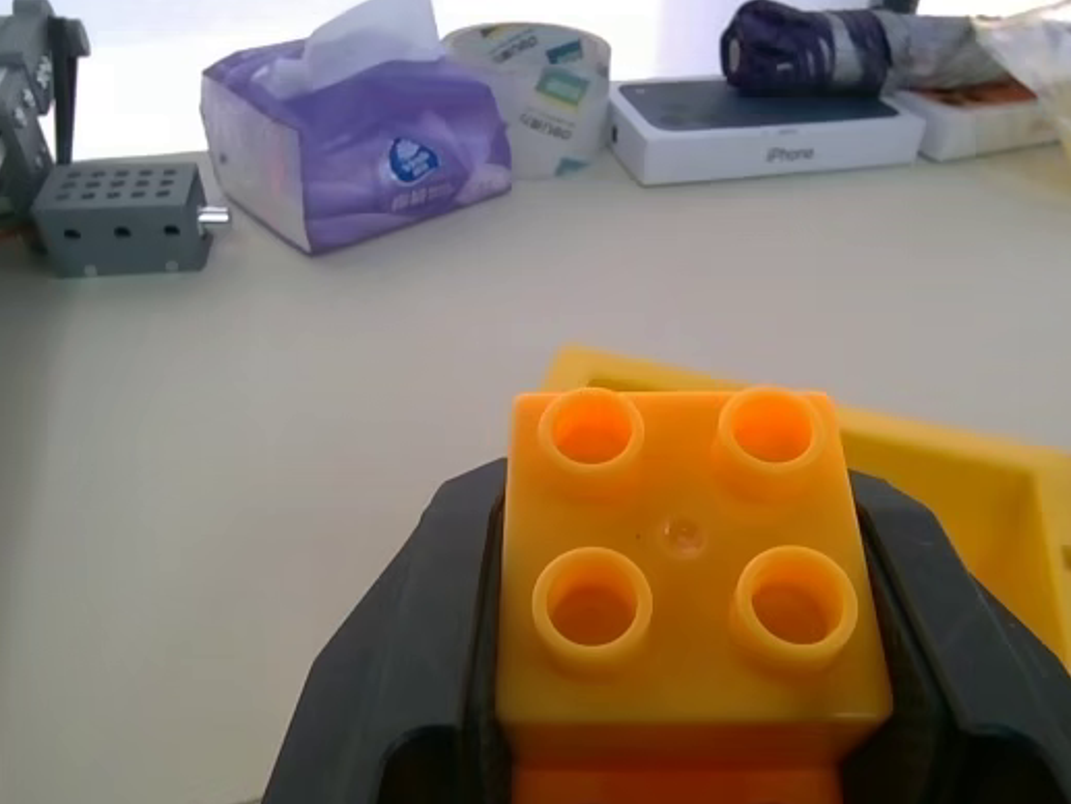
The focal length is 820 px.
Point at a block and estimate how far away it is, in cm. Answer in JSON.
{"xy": [684, 581], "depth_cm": 7.2}
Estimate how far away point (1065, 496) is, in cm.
16.9
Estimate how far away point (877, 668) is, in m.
0.067
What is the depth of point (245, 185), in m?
0.389
